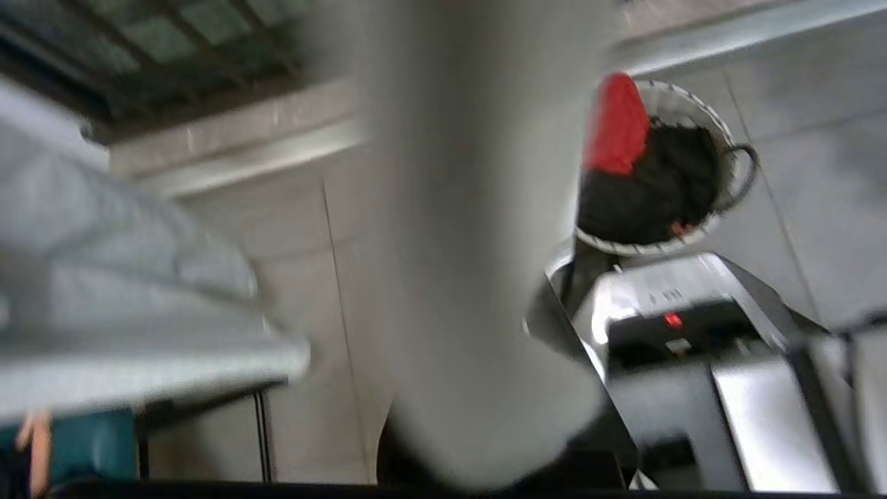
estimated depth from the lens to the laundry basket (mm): 870
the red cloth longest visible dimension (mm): 186
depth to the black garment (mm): 885
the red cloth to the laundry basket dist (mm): 168
